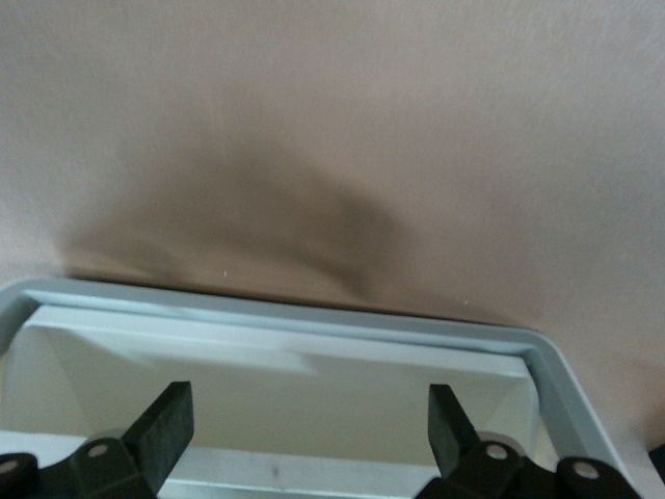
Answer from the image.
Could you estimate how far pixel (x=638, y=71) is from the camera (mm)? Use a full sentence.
Seen from the camera, pixel (x=638, y=71) lies at a depth of 139 mm.
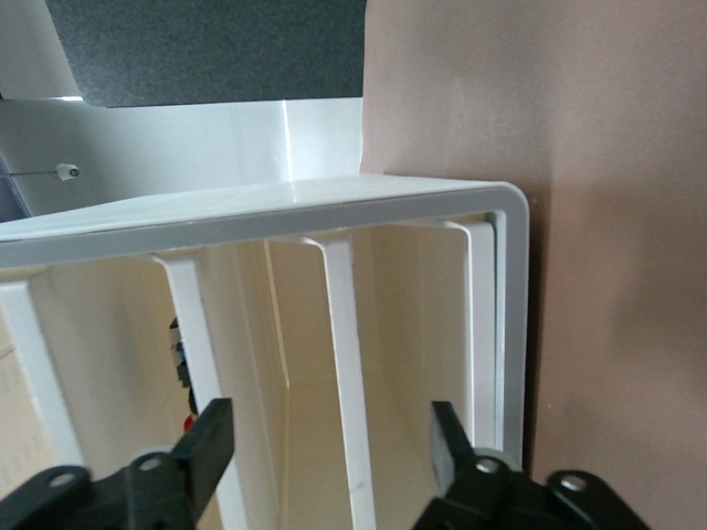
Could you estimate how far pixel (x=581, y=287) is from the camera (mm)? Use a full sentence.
Seen from the camera, pixel (x=581, y=287) lies at a depth of 172 mm.
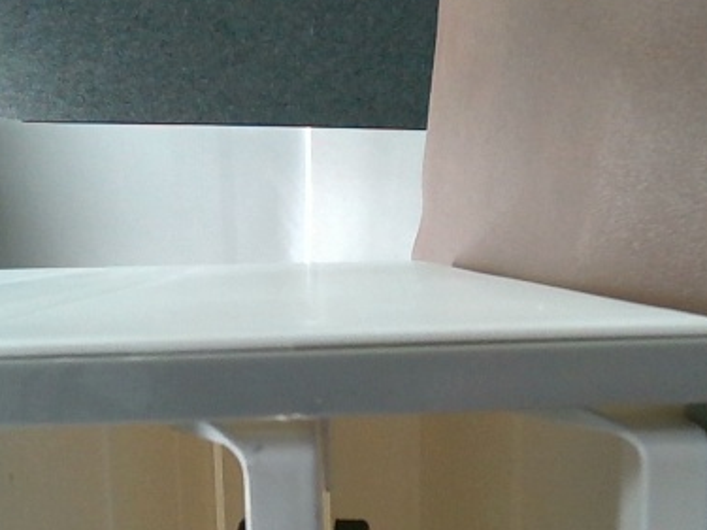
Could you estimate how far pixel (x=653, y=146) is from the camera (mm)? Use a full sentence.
Seen from the camera, pixel (x=653, y=146) lies at a depth of 193 mm.
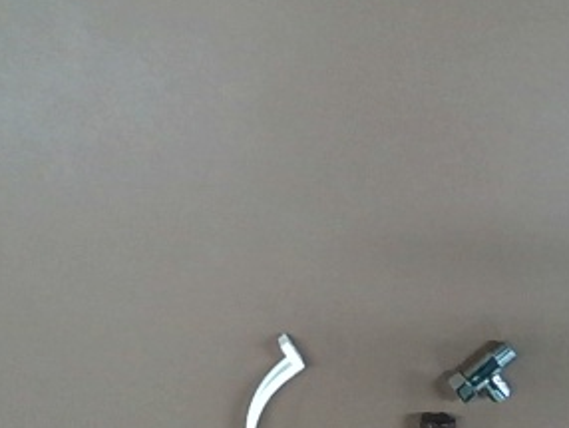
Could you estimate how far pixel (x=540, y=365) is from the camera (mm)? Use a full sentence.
Seen from the camera, pixel (x=540, y=365) lies at a depth of 638 mm.
